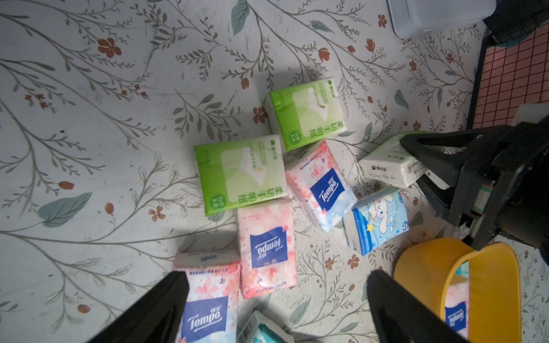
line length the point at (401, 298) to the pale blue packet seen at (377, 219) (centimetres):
15
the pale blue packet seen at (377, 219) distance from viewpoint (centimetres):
21
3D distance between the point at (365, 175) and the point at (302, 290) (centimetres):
15
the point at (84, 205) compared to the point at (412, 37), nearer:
point at (84, 205)
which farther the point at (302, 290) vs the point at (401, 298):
point at (302, 290)
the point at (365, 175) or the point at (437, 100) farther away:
point at (437, 100)
